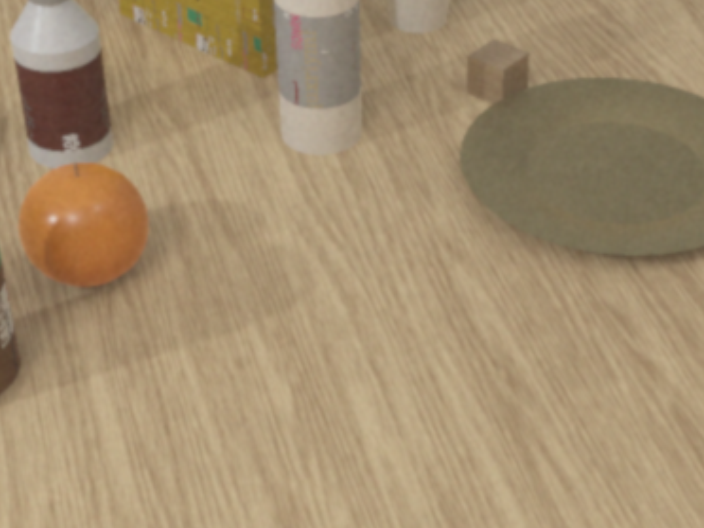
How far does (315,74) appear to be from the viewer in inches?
44.58

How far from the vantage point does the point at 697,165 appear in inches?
45.23

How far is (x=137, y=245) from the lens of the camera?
103.2 centimetres

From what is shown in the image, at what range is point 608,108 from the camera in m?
1.204

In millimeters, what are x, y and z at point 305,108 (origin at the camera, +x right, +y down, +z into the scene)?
(-33, -112, 1152)

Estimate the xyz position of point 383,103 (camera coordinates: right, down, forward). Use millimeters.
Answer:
(24, -125, 1230)

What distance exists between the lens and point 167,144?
1188 mm

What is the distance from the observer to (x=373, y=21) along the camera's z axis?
52.42 inches

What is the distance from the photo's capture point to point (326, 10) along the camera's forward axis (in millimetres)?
1101

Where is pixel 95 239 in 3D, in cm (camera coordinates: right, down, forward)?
(-16.0, -1.6, 100.9)

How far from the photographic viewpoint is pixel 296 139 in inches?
46.18

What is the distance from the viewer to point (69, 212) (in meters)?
1.007
